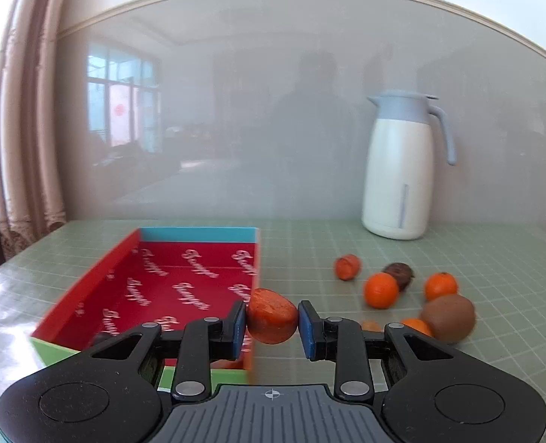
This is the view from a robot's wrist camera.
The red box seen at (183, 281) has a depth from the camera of 32.2 cm.
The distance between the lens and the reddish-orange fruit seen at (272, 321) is 12.0 cm.
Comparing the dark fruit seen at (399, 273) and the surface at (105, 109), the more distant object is the surface at (105, 109).
